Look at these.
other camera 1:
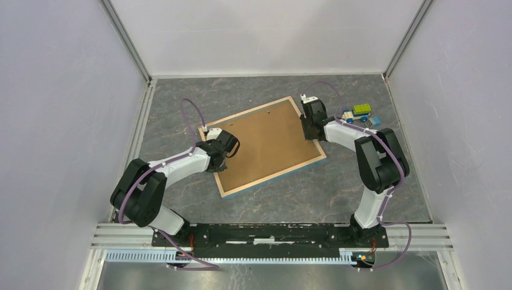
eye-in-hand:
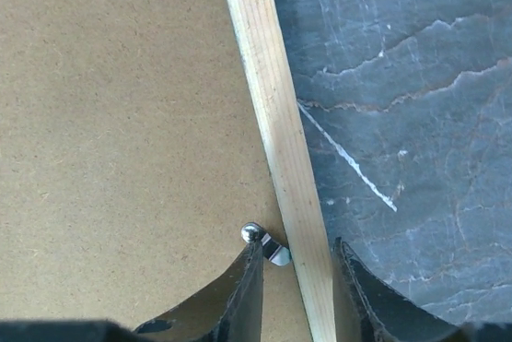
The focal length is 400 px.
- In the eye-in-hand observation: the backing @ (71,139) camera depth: 5.5 in
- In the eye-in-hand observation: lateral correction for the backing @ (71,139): 3.2 in to the left
